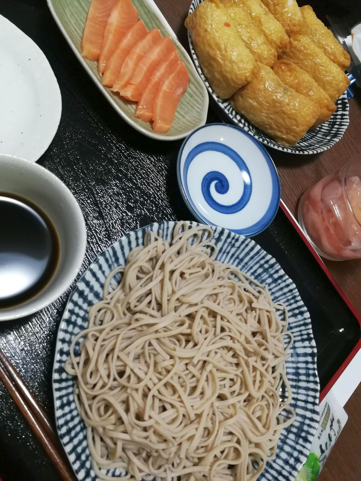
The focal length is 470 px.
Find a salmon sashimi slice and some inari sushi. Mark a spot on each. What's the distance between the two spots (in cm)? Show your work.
Salmon sashimi slice: pixel (169, 98), depth: about 37.6 cm
Inari sushi: pixel (275, 107), depth: about 39.9 cm
Offset across the image: about 8.9 cm
Depth offset = 39.9 - 37.6 = 2.3 cm
Total distance = sqrt(offset across the image^2 + depth offset^2) = sqrt(8.9^2 + 2.3^2) = 9.2 cm
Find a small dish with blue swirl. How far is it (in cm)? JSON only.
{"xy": [228, 179], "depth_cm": 39.3}
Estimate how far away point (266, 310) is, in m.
0.355
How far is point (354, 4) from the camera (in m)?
0.547
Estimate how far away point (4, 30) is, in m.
0.317
